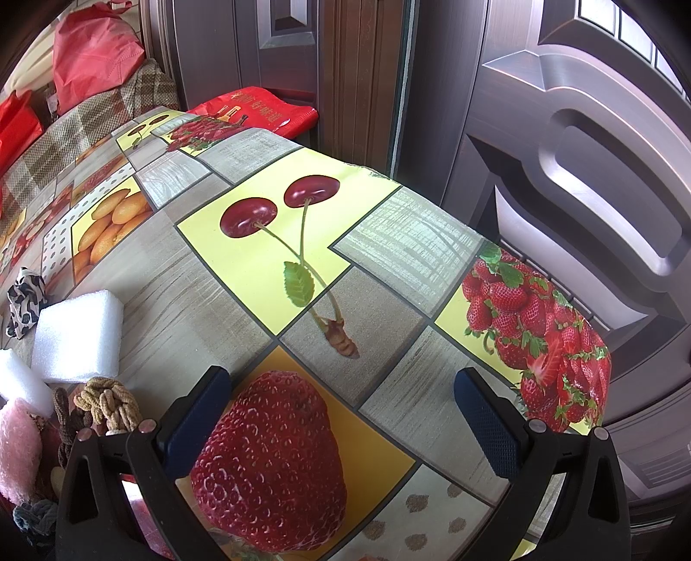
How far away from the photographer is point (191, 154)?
0.703 ft

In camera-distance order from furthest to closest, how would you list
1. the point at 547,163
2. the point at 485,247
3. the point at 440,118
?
1. the point at 440,118
2. the point at 547,163
3. the point at 485,247

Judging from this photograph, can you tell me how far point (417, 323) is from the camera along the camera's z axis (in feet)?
0.40

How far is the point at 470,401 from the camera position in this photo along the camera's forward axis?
0.290 ft

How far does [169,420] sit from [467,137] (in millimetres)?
443

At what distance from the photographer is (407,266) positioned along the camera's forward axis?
0.451 ft

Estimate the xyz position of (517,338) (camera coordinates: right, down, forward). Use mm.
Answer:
(88, 24, 113)

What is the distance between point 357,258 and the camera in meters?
0.14

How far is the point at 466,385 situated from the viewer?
93 mm

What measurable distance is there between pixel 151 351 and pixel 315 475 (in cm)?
10.1

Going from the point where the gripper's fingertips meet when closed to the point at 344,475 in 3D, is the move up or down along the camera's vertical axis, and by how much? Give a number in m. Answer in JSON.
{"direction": "down", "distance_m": 0.037}

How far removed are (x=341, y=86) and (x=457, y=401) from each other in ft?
1.17

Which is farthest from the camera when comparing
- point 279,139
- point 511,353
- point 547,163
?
point 547,163

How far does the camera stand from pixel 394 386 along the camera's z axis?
10.6 centimetres

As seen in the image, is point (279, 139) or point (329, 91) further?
point (329, 91)

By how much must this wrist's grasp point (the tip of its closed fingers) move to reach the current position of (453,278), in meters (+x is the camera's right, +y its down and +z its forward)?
(0.058, -0.044, 0.004)

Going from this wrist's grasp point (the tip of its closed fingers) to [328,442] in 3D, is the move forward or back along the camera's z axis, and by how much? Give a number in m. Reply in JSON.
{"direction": "back", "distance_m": 0.034}

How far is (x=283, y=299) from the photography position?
129mm

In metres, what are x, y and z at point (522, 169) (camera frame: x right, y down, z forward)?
(0.257, -0.176, 0.288)

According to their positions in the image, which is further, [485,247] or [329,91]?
[329,91]

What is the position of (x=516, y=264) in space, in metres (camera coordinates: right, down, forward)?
(0.105, -0.017, 0.136)

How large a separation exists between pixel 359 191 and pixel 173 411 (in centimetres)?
16.1

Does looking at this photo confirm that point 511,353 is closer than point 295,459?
No

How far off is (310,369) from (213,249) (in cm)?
9.5

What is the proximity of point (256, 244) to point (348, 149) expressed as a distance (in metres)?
0.27

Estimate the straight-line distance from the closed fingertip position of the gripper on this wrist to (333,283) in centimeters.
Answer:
4.1

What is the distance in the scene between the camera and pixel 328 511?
0.257 feet
